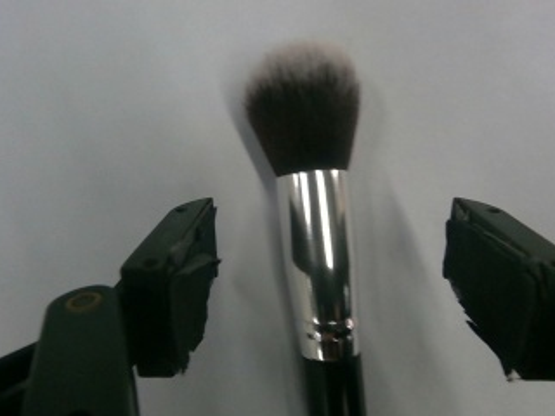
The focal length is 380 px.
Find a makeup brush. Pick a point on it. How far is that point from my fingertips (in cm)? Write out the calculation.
Where the fingertips would meet: at (325, 229), depth ≈ 11.2 cm
Makeup brush: at (302, 92), depth ≈ 9.8 cm
Ahead = object depth - fingertip depth = 9.8 - 11.2 = -1.4 cm
Right of the fingertips ≈ -0.7 cm
Down from the fingertips ≈ -3.6 cm
Total distance = √(ahead² + right² + down²) = √((-1.4)² + (-0.7)² + (-3.6)²) = 3.9 cm
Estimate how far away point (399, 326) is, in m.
0.120
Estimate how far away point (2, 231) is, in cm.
11.4
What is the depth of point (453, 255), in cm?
9.4
